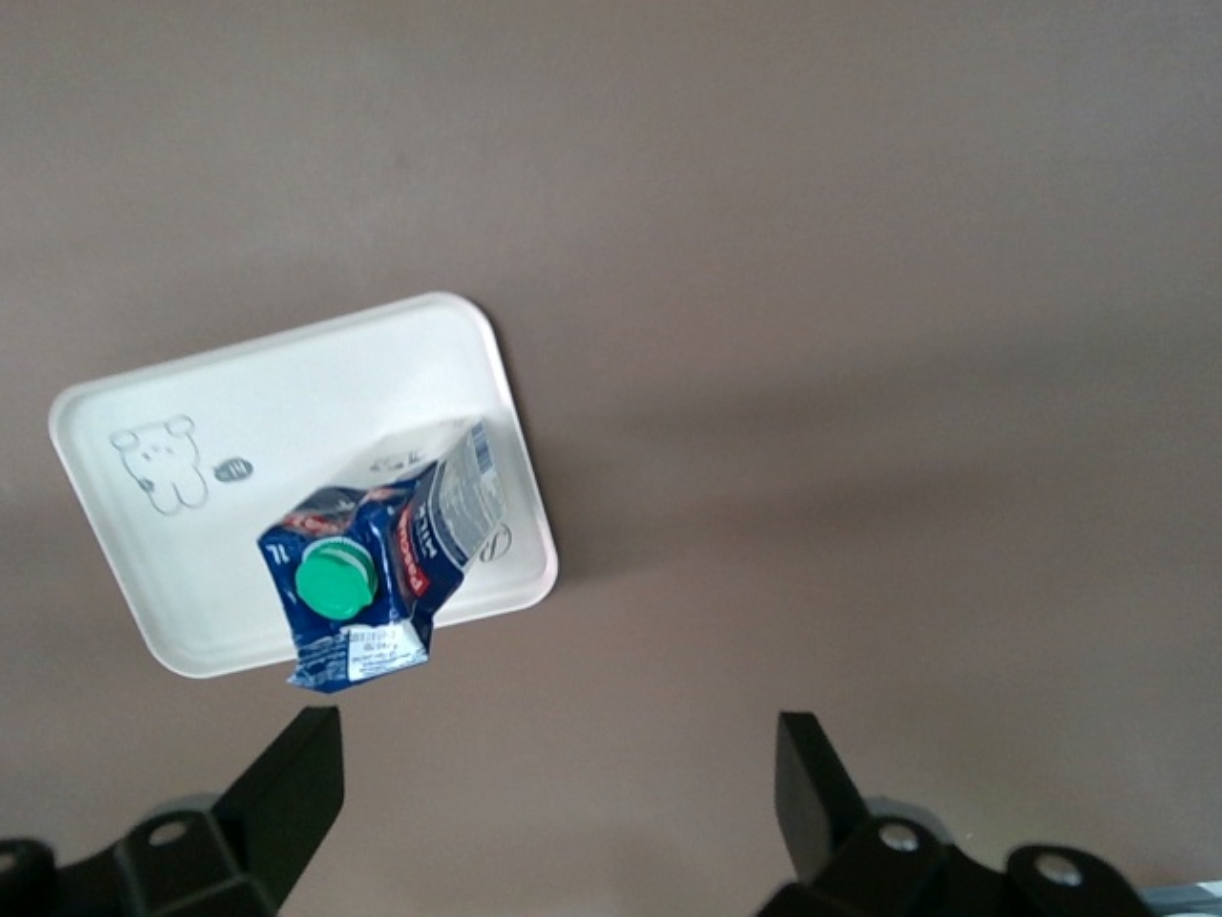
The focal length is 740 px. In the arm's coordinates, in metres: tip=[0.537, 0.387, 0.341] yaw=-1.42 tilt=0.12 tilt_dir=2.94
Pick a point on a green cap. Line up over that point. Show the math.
Green cap: at (337, 581)
Going straight down, the gripper lands at: (615, 435)
Error right in the image ~ -0.111 m
Error up in the image ~ -0.024 m
Image right, in the arm's axes = (cos(yaw), sin(yaw)) = (cos(-1.42), sin(-1.42)) = (0.150, -0.989)
Image up, in the arm's axes = (-sin(yaw), cos(yaw)) = (0.989, 0.150)
Move = error right * image right + error up * image up = -0.111 * (0.150, -0.989) + (-0.024) * (0.989, 0.150) = (-0.040, 0.106) m
New position = tip + move = (0.537, 0.387) + (-0.040, 0.106) = (0.497, 0.493) m
Distance to move = sqrt((-0.040)**2 + 0.106**2) = 0.113 m
Lined up already (within 0.02 m)? 0.113 >= 0.02, so no
